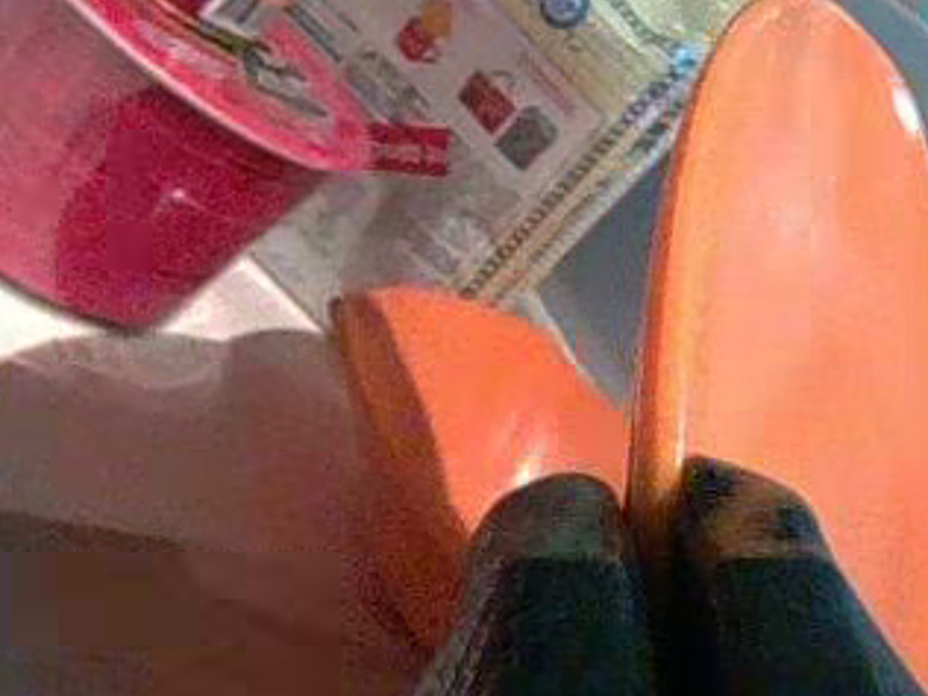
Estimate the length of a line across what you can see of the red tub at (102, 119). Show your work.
True size: about 8.6 cm
Edges: (0, 273), (169, 19)
Apparent size = sqrt((169 - 0)^2 + (273 - 19)^2) = 305 px
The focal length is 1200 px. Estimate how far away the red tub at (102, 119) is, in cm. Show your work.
Depth = focal length * true size / apparent size = 1200 * 8.6 / 305 = 33.8 cm
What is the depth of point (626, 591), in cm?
7.5
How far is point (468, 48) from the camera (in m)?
0.415
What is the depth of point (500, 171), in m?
0.426
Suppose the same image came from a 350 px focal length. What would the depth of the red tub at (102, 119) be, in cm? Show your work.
Depth = focal length * true size / apparent size = 350 * 8.6 / 305 = 9.9 cm
